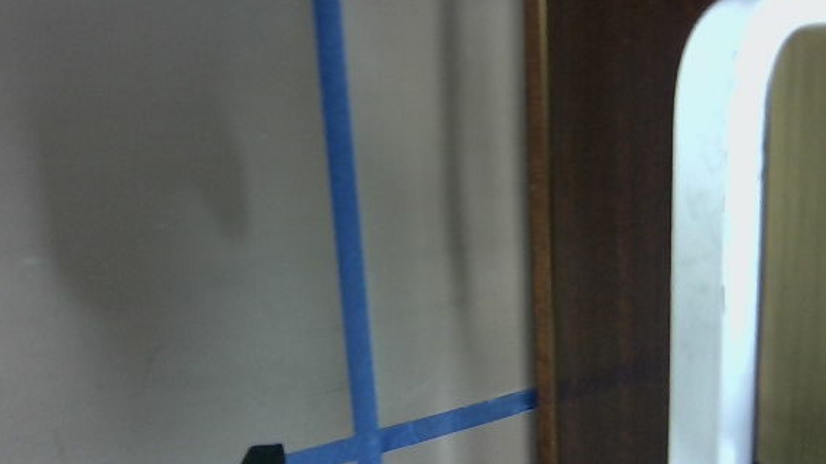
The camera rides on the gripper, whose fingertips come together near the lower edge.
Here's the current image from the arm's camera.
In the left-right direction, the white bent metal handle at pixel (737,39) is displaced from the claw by 4.3 centimetres right.
